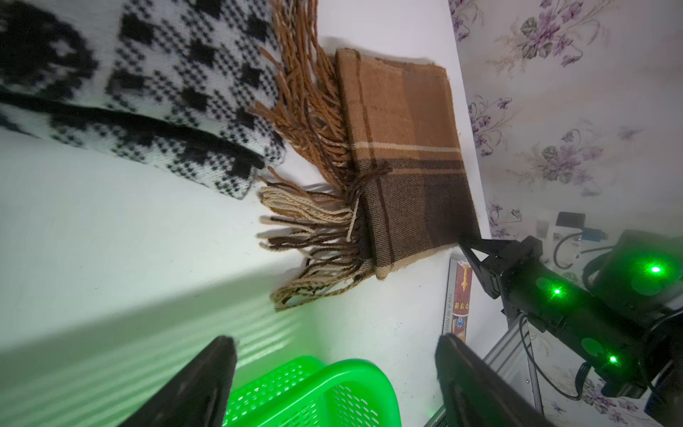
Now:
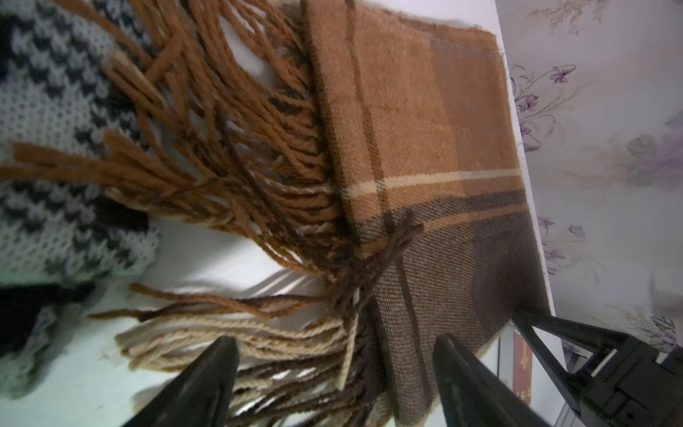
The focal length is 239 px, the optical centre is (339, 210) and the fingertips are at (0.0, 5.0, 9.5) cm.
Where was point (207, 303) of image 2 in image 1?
[292, 187]
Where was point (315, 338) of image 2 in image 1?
[336, 215]
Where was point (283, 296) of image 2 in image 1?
[324, 193]
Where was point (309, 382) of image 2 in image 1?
[333, 236]
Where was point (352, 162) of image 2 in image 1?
[357, 131]
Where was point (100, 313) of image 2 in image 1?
[259, 176]
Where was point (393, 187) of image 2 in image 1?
[377, 147]
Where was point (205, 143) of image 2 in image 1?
[299, 113]
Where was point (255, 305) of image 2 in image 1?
[312, 195]
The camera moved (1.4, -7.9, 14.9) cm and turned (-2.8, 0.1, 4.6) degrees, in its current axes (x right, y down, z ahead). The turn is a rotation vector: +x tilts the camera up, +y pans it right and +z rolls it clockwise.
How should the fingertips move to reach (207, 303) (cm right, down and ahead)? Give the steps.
In image 1: (292, 187)
Lens distortion: small
With the camera's turn undone = (292, 187) rotated by (2.8, -0.1, -4.6) degrees = (289, 179)
Shift in y = 179 - 303 = -124 px
Pixels from centre = 179 - 210 = -31 px
Depth = (focal length * move down - pixels from centre * move ahead) / shift = (239 * (-7.9) - (-31) * 14.9) / (-124) = (-1888.1 - (-461.9)) / (-124) = -1426.2 / (-124) = 11.5 cm
Right of the camera ~ -6.3 cm
Down from the camera ~ 4.2 cm
From the fingertips = (right, down, depth) - fingertips = (-6.3, 4.2, 11.5) - (0.0, 5.0, 9.5) = (-6.3, -0.8, 2.0) cm
Between the fingers? no
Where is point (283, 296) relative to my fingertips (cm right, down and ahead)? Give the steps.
In image 1: (324, 193)
Lens distortion: small
With the camera's turn undone = (324, 193) rotated by (2.8, -0.1, -4.6) degrees = (322, 183)
Shift in y = 183 - 296 = -113 px
Pixels from centre = 183 - 210 = -27 px
Depth = (focal length * move down - pixels from centre * move ahead) / shift = (239 * (-7.9) - (-27) * 14.9) / (-113) = (-1888.1 - (-402.3)) / (-113) = -1485.8 / (-113) = 13.1 cm
Right of the camera ~ -3.1 cm
Down from the camera ~ 4.4 cm
From the fingertips = (right, down, depth) - fingertips = (-3.1, 4.4, 13.1) - (0.0, 5.0, 9.5) = (-3.1, -0.6, 3.6) cm
Between the fingers? no
